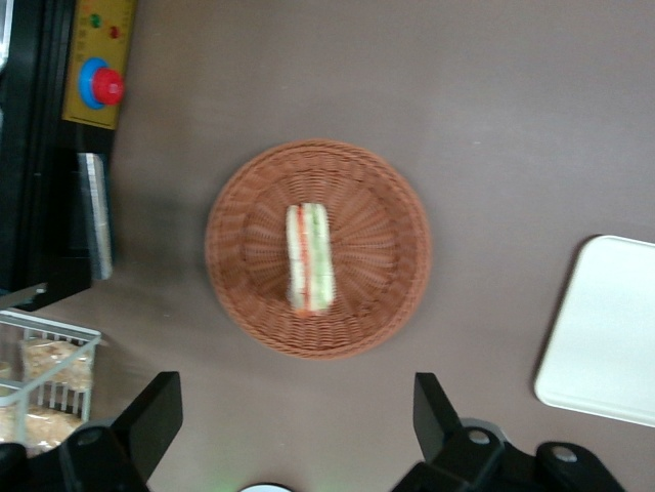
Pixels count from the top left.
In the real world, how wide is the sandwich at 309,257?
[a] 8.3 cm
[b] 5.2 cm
b
